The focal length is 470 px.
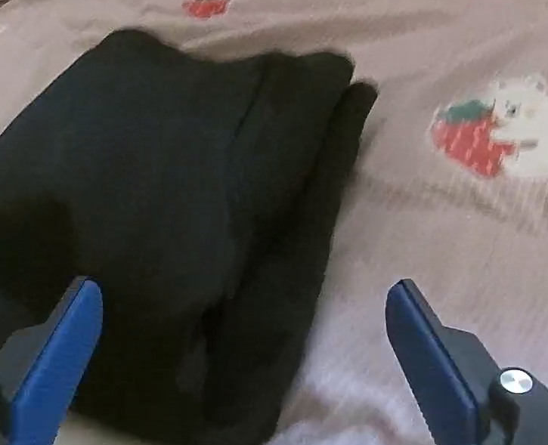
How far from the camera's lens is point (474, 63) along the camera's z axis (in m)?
0.294

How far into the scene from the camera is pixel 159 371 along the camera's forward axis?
0.541 ft

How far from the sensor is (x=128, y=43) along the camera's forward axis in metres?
0.300

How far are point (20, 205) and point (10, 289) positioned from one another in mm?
40

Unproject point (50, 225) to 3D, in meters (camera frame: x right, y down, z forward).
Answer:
(-0.097, 0.003, 0.186)

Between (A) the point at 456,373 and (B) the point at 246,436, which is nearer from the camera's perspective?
(A) the point at 456,373

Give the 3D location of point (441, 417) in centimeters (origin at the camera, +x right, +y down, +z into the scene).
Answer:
(3.3, 3.9, 8.2)

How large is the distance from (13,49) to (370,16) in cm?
39.4

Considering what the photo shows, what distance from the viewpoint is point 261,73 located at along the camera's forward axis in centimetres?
24.6

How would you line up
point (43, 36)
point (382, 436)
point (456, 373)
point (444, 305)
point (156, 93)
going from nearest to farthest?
point (456, 373) < point (382, 436) < point (444, 305) < point (156, 93) < point (43, 36)

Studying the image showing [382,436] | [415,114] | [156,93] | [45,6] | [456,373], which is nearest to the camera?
[456,373]

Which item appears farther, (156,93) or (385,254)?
(156,93)

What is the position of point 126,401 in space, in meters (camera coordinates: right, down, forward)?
(-0.056, 0.072, 0.166)

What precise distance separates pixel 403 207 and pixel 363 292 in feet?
0.177

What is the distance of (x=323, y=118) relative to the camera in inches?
8.98

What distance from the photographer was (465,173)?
23.7cm

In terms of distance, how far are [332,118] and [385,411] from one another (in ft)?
0.472

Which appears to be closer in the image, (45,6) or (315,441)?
(315,441)

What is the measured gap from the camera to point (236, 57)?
1.156 feet

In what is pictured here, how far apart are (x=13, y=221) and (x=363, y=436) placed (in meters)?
0.176

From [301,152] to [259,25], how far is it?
195 mm

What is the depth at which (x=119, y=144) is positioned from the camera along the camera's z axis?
20.7 cm

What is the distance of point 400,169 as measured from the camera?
9.72 inches
